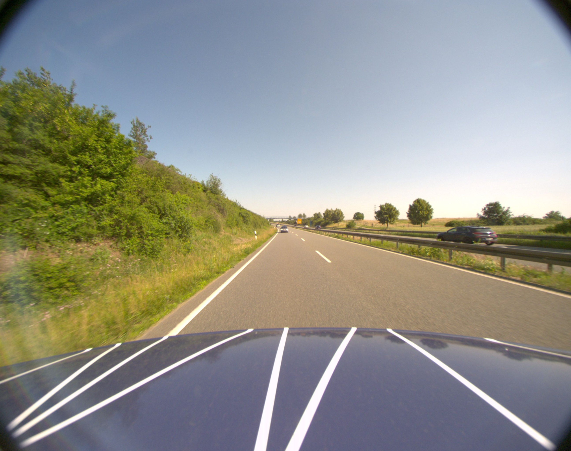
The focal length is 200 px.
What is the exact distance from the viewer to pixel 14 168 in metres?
5.31

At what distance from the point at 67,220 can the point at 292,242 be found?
1608cm

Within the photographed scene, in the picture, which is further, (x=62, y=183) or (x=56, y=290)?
(x=62, y=183)

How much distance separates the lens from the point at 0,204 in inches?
194

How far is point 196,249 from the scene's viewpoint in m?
11.3

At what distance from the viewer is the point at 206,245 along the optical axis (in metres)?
13.8

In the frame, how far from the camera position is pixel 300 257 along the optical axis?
1073cm

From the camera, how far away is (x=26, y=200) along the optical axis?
16.8 feet

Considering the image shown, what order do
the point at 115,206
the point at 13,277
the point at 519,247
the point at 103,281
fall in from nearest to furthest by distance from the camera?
the point at 13,277 < the point at 103,281 < the point at 115,206 < the point at 519,247

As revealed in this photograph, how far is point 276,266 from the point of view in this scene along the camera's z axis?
8.40 metres

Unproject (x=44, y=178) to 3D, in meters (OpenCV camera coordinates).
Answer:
(-7.10, -1.43, 5.88)

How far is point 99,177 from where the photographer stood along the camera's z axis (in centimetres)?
757

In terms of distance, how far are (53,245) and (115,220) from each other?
2154mm

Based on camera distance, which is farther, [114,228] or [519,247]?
[519,247]

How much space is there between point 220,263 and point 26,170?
6115 mm

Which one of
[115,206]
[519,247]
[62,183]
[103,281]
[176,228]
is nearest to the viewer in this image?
[103,281]

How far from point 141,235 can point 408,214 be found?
68413mm

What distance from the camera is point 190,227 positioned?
11539mm

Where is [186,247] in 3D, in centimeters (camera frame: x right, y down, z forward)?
(-498, 100, 998)

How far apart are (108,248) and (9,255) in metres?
2.49

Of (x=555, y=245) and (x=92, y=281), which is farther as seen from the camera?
(x=555, y=245)

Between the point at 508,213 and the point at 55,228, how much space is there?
87697 mm

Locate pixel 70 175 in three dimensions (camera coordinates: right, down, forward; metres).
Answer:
(-7.13, -1.72, 6.62)
